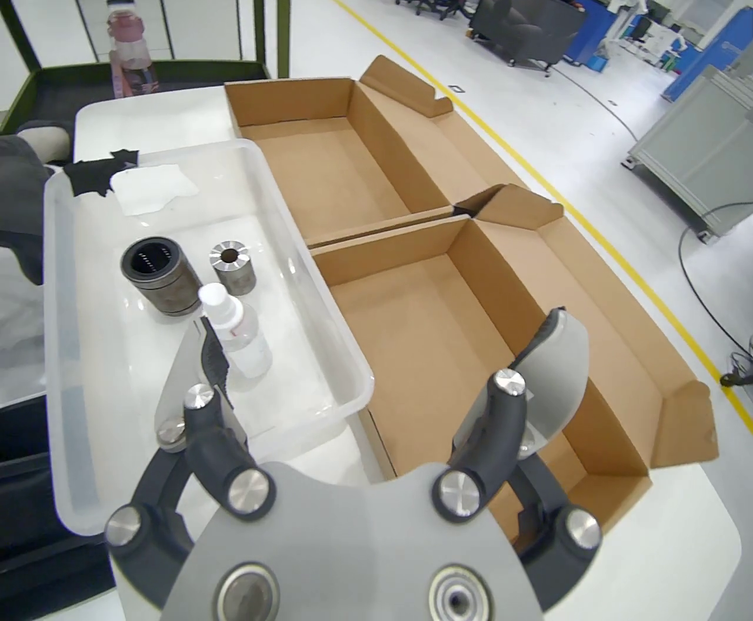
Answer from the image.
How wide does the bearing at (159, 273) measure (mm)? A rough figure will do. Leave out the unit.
51
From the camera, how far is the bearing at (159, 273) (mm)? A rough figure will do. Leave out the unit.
243
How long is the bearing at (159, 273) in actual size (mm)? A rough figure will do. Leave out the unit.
82
